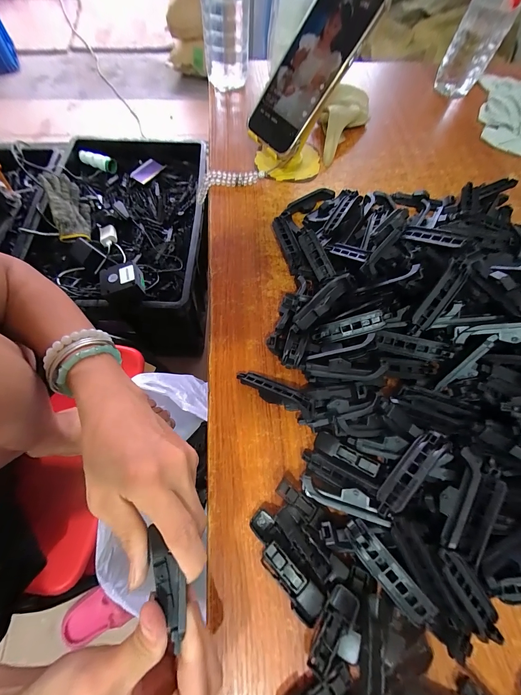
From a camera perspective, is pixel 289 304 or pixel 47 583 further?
pixel 47 583

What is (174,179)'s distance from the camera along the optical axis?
85.0cm

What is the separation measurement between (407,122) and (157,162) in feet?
2.377

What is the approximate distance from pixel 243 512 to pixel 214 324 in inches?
6.75

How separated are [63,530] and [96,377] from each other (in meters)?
0.286

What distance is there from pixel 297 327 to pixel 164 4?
2267mm

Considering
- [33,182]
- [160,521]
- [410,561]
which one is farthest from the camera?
[33,182]

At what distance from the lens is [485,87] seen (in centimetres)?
52.9

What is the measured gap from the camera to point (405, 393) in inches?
10.13

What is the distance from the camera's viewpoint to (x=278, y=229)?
335mm

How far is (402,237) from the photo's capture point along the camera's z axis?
11.69 inches

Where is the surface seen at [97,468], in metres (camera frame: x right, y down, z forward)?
(-0.103, 0.076, 0.180)

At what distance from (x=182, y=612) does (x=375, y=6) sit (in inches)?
21.08

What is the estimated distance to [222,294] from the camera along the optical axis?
0.310 metres

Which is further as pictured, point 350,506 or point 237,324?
point 237,324

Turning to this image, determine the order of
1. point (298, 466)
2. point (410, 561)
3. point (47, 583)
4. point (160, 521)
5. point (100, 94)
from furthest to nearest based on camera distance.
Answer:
point (100, 94) > point (47, 583) > point (298, 466) > point (410, 561) > point (160, 521)

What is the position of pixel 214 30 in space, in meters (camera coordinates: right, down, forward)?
(-0.069, -0.466, 0.403)

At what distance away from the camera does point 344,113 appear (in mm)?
410

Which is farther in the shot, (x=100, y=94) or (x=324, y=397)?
(x=100, y=94)

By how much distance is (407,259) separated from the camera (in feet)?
0.917

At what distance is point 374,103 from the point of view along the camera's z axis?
0.475 meters

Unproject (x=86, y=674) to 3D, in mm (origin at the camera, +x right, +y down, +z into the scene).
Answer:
(-91, 171, 154)

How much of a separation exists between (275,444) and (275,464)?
0.051ft
